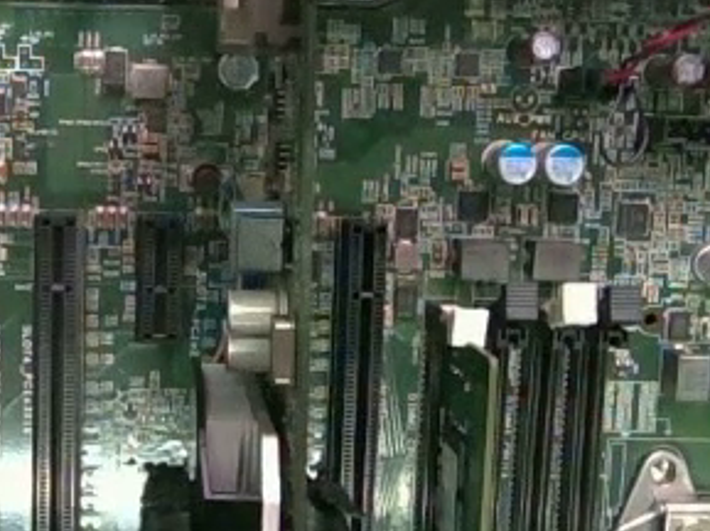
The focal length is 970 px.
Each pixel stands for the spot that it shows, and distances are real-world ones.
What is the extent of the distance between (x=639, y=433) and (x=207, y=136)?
0.365 feet

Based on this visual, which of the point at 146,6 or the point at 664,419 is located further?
the point at 664,419

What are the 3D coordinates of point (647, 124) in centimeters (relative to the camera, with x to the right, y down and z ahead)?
(5.8, -2.9, 20.6)

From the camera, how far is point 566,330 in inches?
8.00

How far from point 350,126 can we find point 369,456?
69mm

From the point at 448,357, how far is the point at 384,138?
0.151 ft

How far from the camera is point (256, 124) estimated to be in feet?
0.644

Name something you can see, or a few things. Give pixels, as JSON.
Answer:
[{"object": "gpu", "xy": [241, 441]}]

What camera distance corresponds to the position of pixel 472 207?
20.6 centimetres

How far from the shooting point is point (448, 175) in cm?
20.4

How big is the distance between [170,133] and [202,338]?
0.043 meters

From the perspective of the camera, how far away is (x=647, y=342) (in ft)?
0.712

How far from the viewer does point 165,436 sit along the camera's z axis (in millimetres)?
202

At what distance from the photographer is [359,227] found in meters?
0.199

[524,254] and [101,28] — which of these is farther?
[524,254]

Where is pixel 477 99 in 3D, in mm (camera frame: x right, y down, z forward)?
(25, -34, 203)

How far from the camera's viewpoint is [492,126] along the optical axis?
0.672 ft
